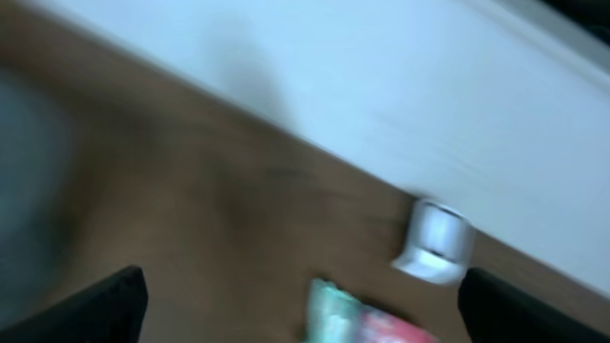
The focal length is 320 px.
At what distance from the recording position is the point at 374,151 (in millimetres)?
606

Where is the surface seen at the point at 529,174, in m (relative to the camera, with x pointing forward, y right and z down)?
(0.535, 0.373, 0.006)

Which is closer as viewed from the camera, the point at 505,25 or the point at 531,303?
the point at 531,303

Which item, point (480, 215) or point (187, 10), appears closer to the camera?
point (187, 10)

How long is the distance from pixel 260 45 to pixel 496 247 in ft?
2.082

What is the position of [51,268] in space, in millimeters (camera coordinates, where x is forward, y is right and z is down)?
(402, -321, 123)

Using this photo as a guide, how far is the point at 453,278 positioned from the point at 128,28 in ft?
2.467

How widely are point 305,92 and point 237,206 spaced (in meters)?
0.222

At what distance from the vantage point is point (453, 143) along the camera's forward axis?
0.532 metres

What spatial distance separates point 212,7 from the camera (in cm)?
47.1

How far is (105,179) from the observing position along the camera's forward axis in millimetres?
475

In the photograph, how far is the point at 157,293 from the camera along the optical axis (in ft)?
1.425

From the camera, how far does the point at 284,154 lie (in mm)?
610

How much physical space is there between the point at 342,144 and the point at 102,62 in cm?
45.5

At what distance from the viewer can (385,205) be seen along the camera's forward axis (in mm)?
641

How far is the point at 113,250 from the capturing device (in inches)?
17.21

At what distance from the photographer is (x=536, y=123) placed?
456 millimetres

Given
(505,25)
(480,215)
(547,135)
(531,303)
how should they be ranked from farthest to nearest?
(480,215) → (547,135) → (505,25) → (531,303)

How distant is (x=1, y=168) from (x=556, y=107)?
750mm

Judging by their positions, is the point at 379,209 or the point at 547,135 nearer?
the point at 547,135

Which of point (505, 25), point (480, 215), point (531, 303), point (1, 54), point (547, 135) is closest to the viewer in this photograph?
point (531, 303)

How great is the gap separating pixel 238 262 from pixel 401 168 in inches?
13.60

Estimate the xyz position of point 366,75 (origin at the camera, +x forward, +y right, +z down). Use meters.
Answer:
(0.480, 0.091, -0.143)
